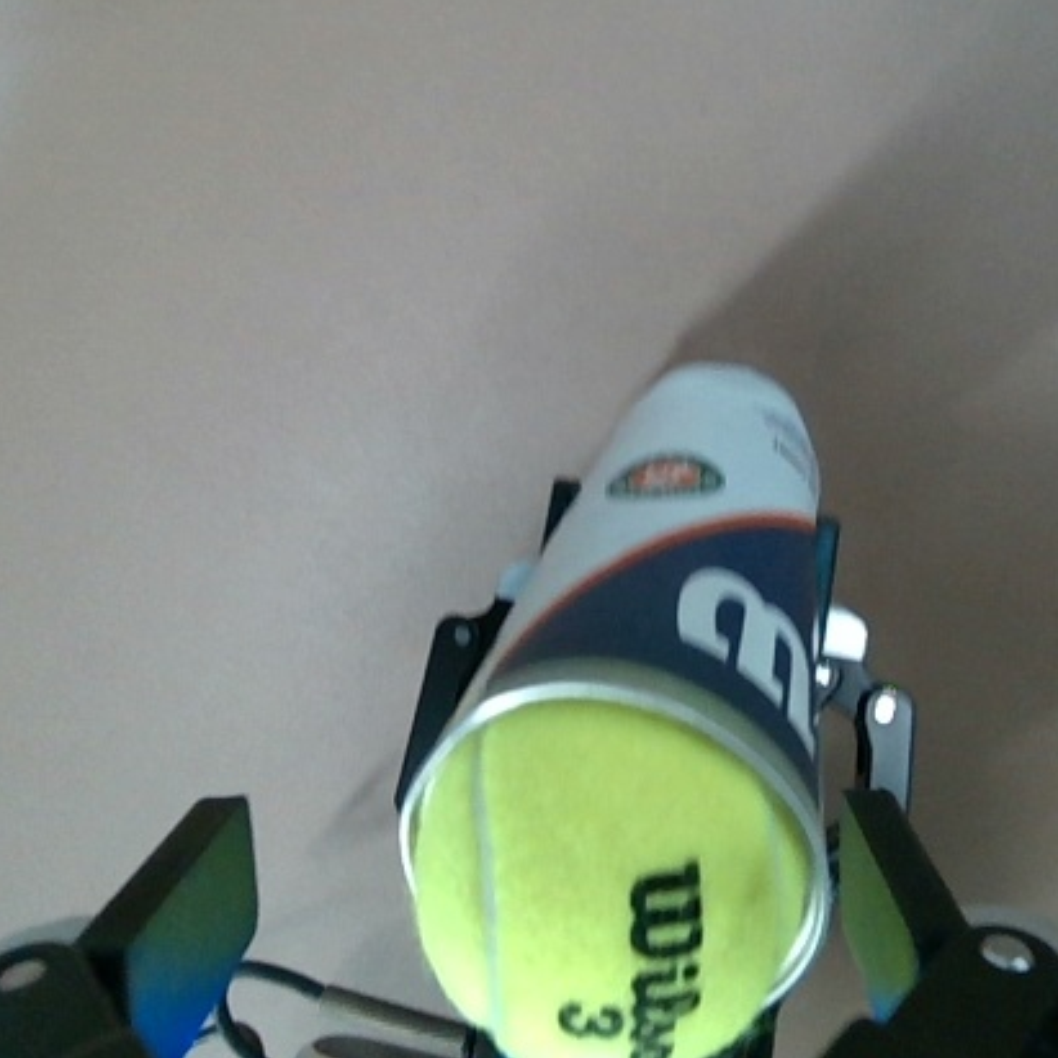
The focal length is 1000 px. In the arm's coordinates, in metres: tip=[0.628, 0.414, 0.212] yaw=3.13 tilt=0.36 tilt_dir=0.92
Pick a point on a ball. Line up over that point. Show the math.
Ball: pixel (624, 891)
Where the gripper would land: (550, 809)
Offset right in the picture ~ 0.014 m
Offset up in the picture ~ -0.003 m
Picture right, in the arm's axes = (cos(yaw), sin(yaw)) = (cos(3.13), sin(3.13)) = (-1.000, 0.012)
Picture up, in the arm's axes = (-sin(yaw), cos(yaw)) = (-0.012, -1.000)
Move = offset right * picture right + offset up * picture up = 0.014 * (-1.000, 0.012) + (-0.003) * (-0.012, -1.000) = (-0.014, 0.003) m
Goal = tip + move = (0.628, 0.414) + (-0.014, 0.003) = (0.614, 0.417) m
Distance to move = sqrt((-0.014)**2 + 0.003**2) = 0.014 m
Lined up before the move (within 0.02 m)? 0.014 < 0.02, so yes
